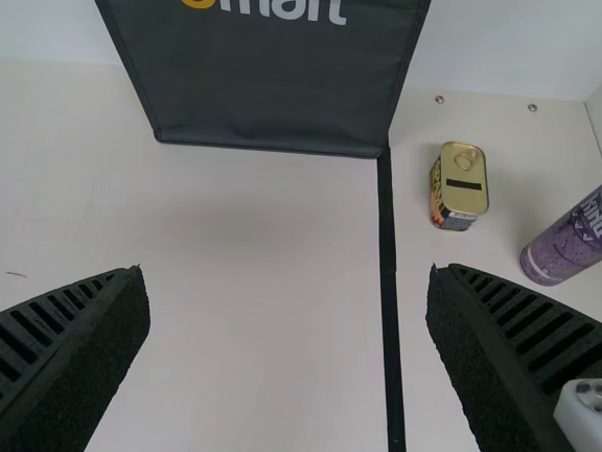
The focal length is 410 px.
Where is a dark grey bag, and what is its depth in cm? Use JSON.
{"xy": [287, 75], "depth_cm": 43.3}
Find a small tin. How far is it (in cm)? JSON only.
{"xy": [459, 190], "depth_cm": 47.6}
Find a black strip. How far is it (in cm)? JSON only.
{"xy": [385, 185], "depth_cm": 52.6}
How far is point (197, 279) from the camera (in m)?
0.454
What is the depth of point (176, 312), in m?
0.437
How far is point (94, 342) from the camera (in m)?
0.085
